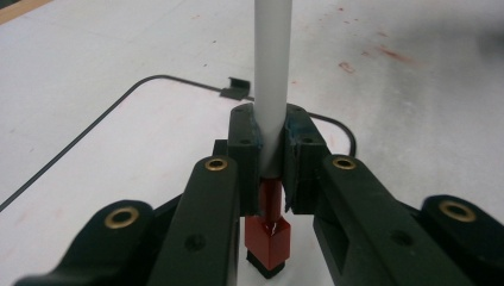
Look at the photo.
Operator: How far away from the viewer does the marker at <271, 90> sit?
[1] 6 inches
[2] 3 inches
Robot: 2
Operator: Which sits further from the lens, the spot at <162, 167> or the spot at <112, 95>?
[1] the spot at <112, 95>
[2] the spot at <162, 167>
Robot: 1
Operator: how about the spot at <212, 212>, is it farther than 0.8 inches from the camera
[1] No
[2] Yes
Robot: 2
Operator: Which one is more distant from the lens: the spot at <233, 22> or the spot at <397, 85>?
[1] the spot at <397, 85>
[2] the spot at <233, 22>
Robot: 2
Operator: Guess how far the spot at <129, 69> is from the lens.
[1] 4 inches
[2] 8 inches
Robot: 2
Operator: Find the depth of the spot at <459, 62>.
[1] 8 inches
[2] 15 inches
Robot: 1
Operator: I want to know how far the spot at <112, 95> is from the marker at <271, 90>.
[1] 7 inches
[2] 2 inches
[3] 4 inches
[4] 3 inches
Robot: 1
